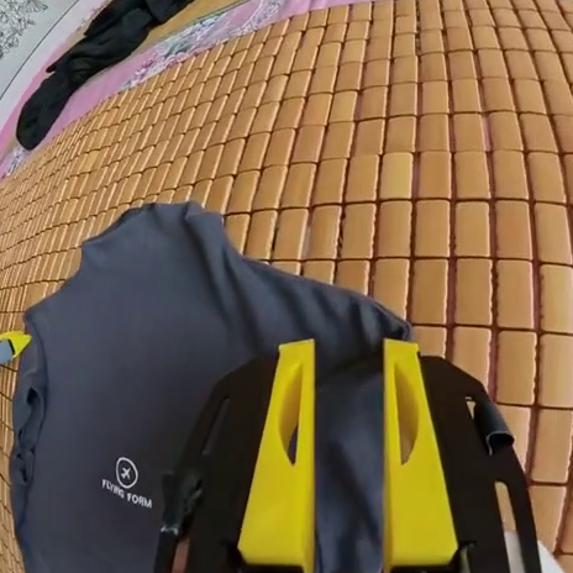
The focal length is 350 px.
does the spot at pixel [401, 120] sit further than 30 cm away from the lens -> nope
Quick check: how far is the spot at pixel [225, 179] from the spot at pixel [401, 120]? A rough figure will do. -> 13 cm
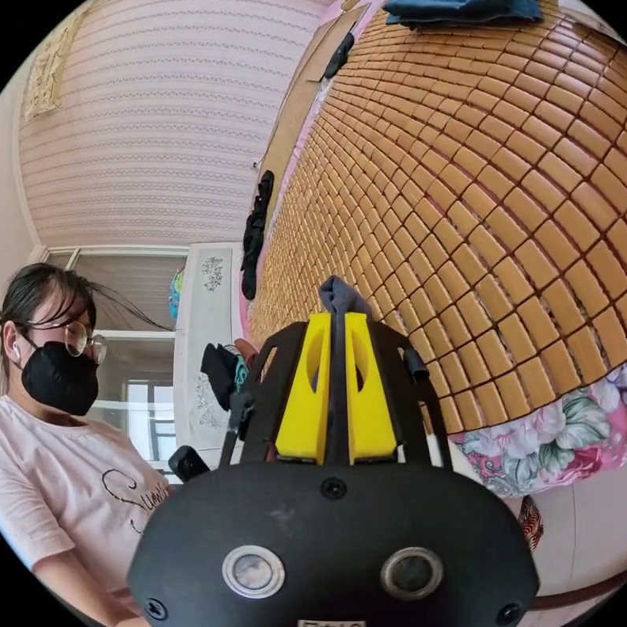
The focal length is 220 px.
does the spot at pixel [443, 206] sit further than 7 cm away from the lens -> yep
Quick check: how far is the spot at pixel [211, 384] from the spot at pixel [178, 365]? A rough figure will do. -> 49 cm
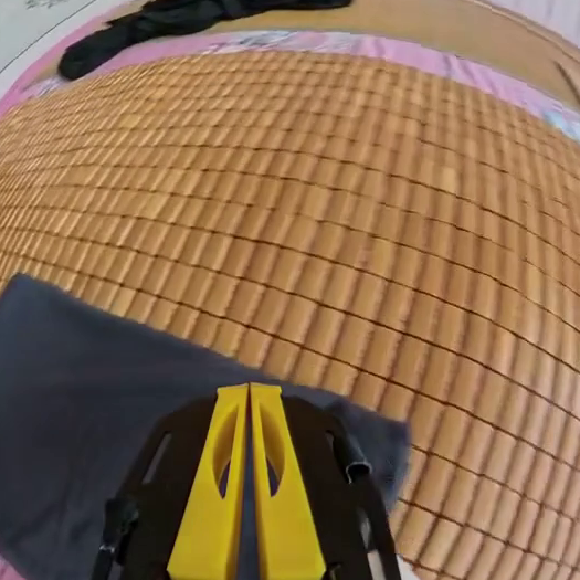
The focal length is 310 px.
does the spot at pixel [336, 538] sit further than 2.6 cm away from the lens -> yep
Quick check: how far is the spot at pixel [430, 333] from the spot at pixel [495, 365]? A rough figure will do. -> 5 cm
